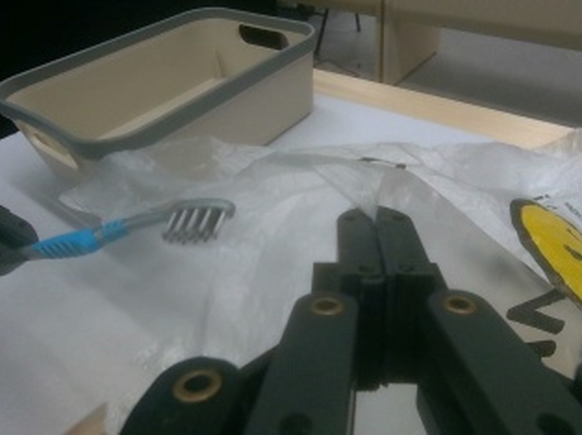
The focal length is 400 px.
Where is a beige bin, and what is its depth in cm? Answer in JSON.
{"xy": [206, 74], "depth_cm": 54.0}
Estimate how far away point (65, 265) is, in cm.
31.7
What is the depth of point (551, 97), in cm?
184.8
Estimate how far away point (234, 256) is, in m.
0.310
